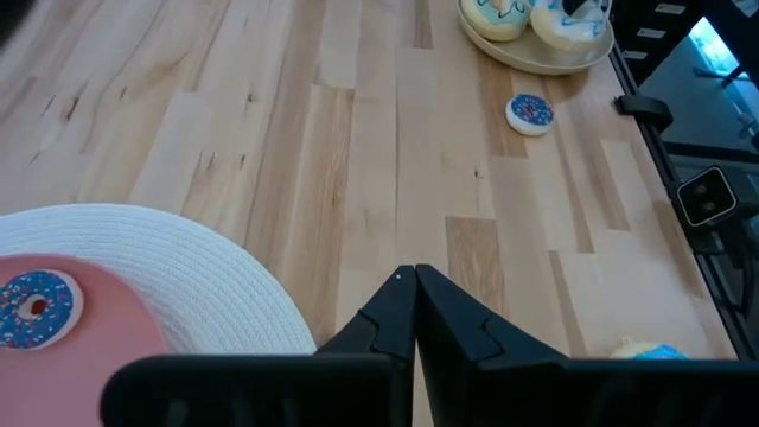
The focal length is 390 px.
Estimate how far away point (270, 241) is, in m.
0.304
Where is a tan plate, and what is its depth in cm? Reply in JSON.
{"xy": [525, 53], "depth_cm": 45.2}
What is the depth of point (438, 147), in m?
0.375
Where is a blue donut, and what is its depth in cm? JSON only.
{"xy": [27, 332], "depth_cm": 22.9}
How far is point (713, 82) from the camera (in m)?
1.995
